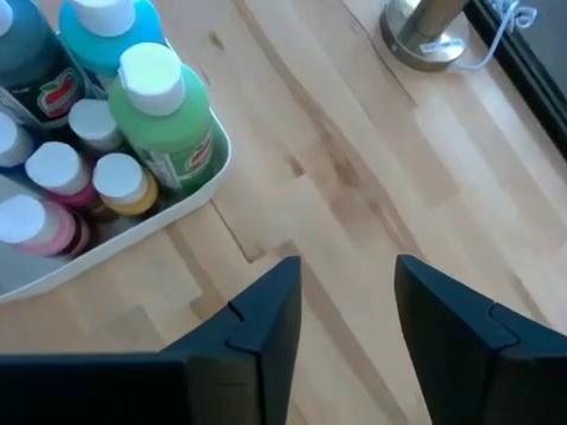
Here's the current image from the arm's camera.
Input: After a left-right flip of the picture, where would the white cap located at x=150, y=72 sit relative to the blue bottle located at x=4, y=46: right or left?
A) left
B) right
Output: A)
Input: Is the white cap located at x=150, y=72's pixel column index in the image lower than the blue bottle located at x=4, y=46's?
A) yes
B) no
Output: B)
